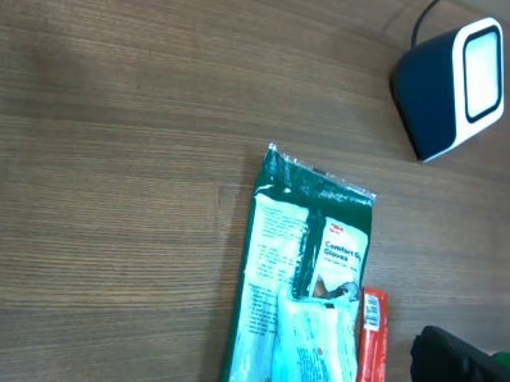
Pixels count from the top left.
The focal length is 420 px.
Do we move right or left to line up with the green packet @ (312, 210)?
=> right
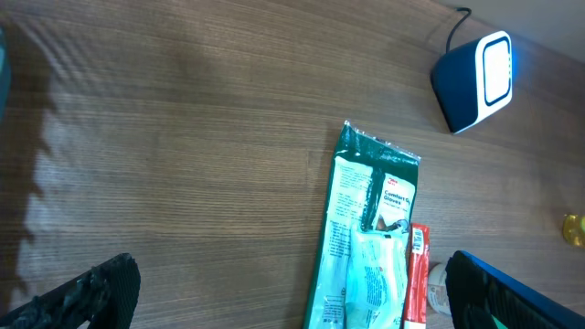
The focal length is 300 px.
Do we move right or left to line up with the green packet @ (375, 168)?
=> right
